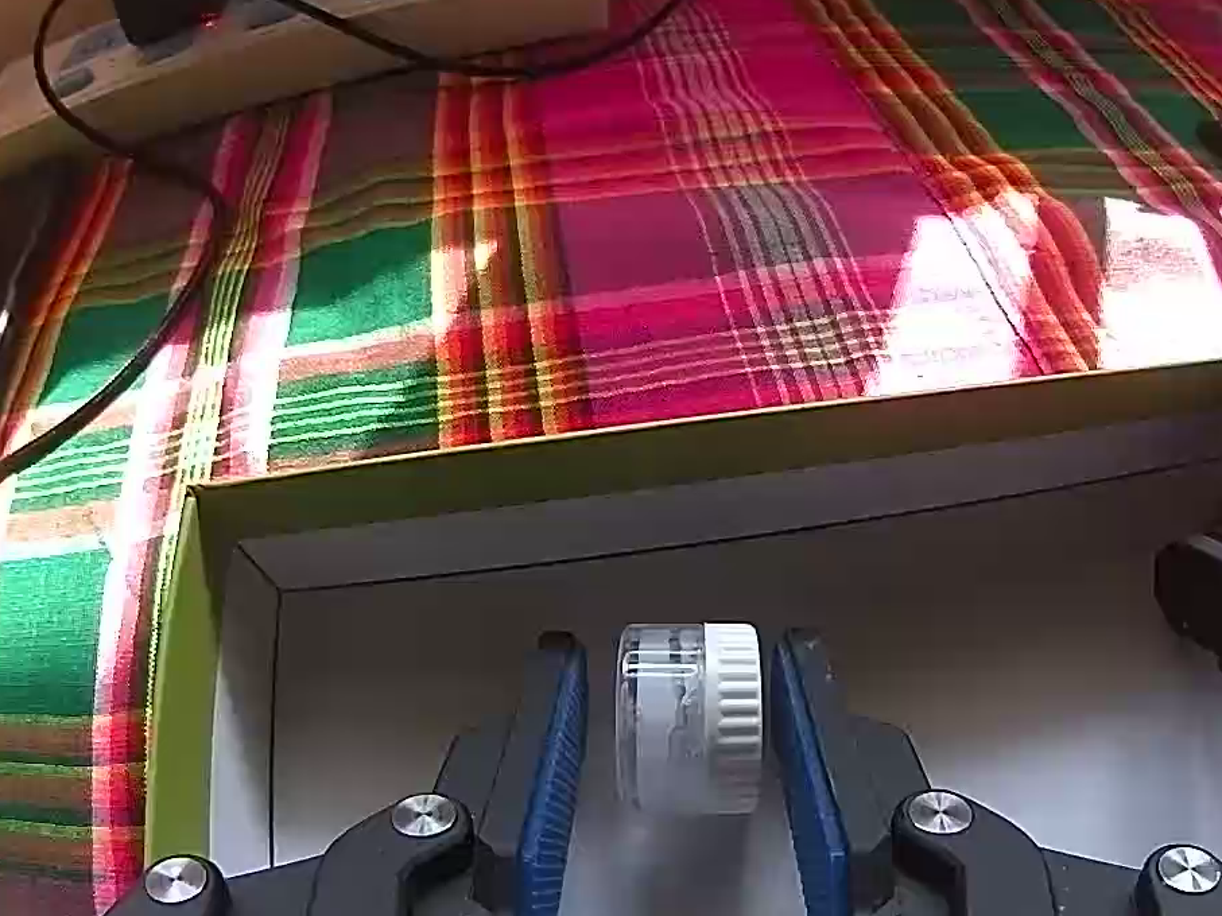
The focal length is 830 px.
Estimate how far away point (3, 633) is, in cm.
12.9
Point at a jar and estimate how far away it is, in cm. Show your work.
Location: (690, 718)
Edges: (616, 720), (763, 720)
Span in the image = 763 - 616 = 147 px
Actual span ≈ 1.8 cm
Depth = focal length × actual span / span in the image = 830 × 1.8 / 147 = 10.2 cm
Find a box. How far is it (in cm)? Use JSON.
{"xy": [811, 429], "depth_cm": 11.8}
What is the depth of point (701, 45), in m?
0.244
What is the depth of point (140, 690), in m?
0.125
